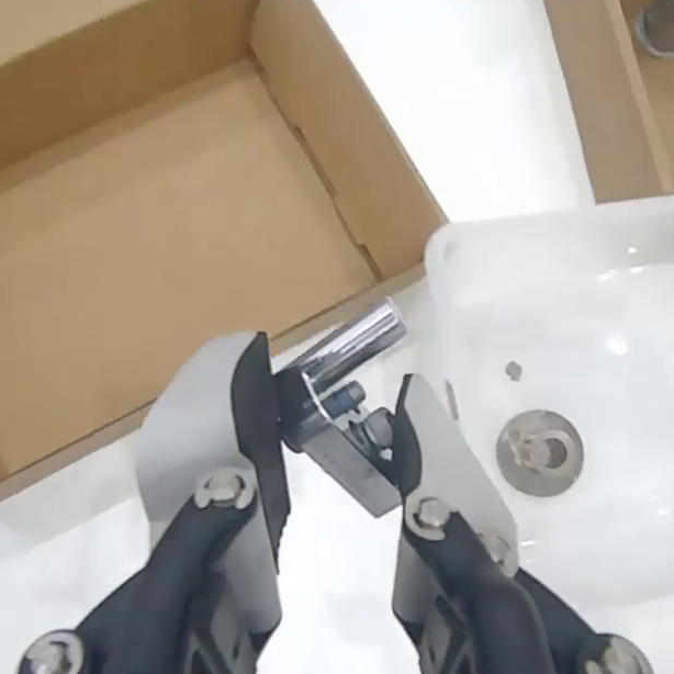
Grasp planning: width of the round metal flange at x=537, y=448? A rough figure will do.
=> To grasp the round metal flange at x=537, y=448, the gripper must open about 6cm.
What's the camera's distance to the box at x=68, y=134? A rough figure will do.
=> Measured from the camera, the box at x=68, y=134 is 35cm away.
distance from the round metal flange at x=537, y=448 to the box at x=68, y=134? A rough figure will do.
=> The actual distance between the round metal flange at x=537, y=448 and the box at x=68, y=134 is close to 38cm.
